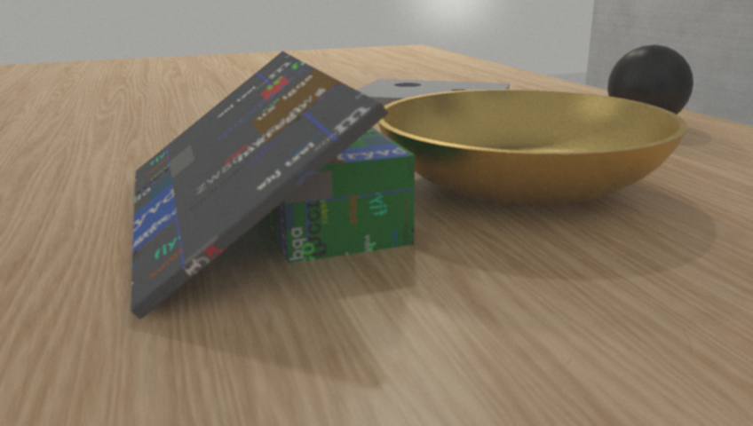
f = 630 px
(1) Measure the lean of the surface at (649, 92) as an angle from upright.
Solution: around 0°
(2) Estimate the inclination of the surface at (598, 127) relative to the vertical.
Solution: around 39°
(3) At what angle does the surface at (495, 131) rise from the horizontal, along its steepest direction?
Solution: around 40°
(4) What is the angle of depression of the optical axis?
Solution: around 21°
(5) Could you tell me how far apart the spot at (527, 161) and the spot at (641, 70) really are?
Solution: around 8.8 inches
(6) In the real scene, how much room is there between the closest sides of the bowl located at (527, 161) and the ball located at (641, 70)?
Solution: around 3.1 inches
